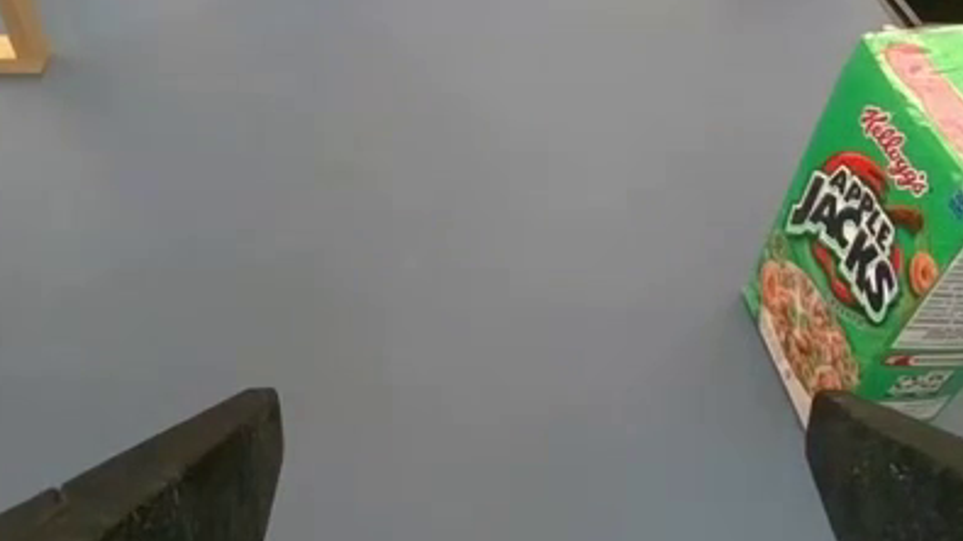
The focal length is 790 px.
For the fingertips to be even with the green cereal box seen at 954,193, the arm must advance 0.097m.
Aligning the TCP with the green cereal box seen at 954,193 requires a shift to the right.
